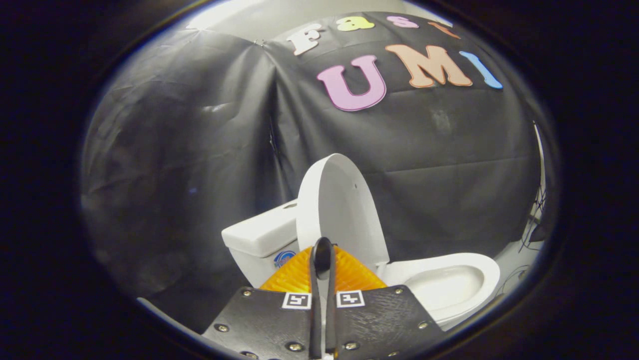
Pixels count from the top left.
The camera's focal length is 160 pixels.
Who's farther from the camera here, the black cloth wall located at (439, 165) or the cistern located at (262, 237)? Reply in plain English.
When the black cloth wall located at (439, 165) and the cistern located at (262, 237) are compared by camera distance, the farther is the black cloth wall.
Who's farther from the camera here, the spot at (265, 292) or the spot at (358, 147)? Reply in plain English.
When the spot at (265, 292) and the spot at (358, 147) are compared by camera distance, the farther is the spot at (358, 147).
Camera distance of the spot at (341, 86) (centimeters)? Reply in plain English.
From the viewpoint of this photo, the spot at (341, 86) is 66.3 cm away.
